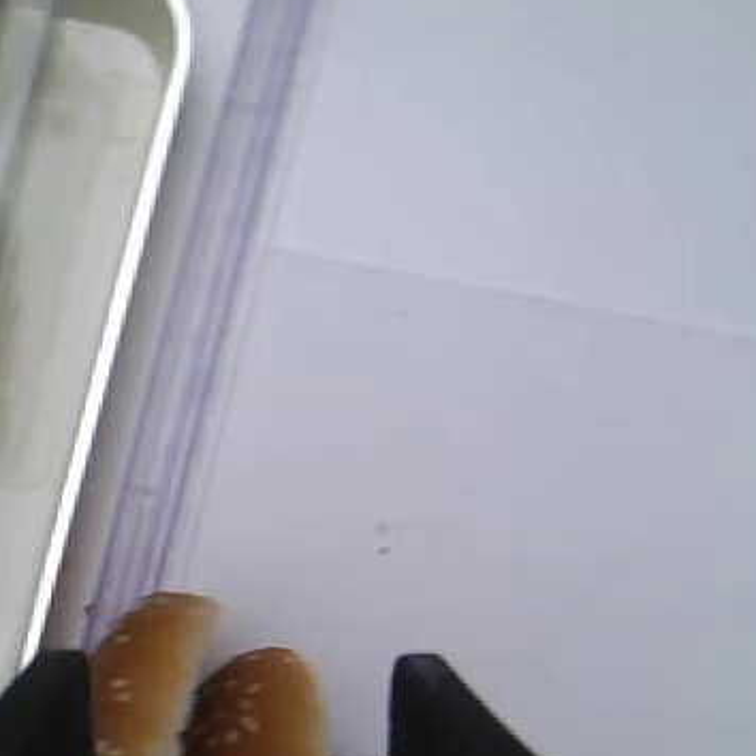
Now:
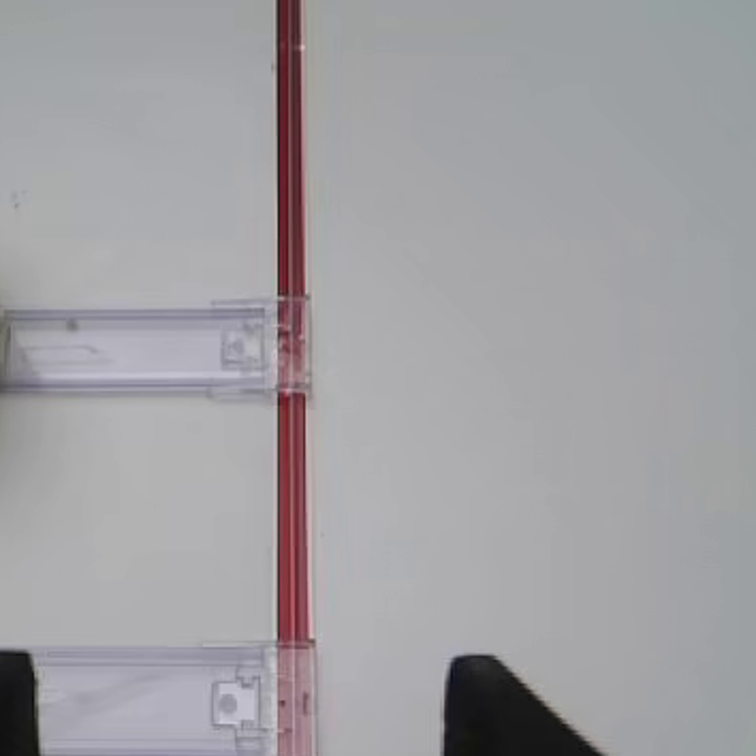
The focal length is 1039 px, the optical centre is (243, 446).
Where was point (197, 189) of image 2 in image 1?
[681, 589]
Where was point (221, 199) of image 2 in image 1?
[717, 619]
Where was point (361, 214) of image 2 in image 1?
out of view
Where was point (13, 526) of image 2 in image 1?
out of view
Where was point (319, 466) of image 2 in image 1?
out of view
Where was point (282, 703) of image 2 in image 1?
out of view
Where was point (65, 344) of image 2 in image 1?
out of view
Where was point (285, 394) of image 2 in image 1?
out of view
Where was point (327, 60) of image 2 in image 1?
out of view
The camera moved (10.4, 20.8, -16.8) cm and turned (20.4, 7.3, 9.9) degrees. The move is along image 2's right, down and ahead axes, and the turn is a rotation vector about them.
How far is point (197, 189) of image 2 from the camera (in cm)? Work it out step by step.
Same point in image 1: (681, 589)
Lens distortion: small
Without the rotation = (681, 589) rotated by (-20.4, -7.3, -9.9) degrees = (621, 909)
Parallax in y = 909 - 189 = 720 px
Pixels from centre = 909 - 446 = 463 px
Depth = (focal length * move down - pixels from centre * move ahead) / parallax = (1039 * 20.8 - 463 * (-16.8)) / 720 = (21611.2 - (-7778.4)) / 720 = 29389.6 / 720 = 40.8 cm
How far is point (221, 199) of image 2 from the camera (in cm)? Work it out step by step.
Same point in image 1: (717, 619)
Lens distortion: small
Without the rotation = (717, 619) rotated by (-20.4, -7.3, -9.9) degrees = (666, 935)
Parallax in y = 935 - 199 = 736 px
Pixels from centre = 935 - 446 = 489 px
Depth = (focal length * move down - pixels from centre * move ahead) / parallax = (1039 * 20.8 - 489 * (-16.8)) / 736 = (21611.2 - (-8215.2)) / 736 = 29826.4 / 736 = 40.5 cm
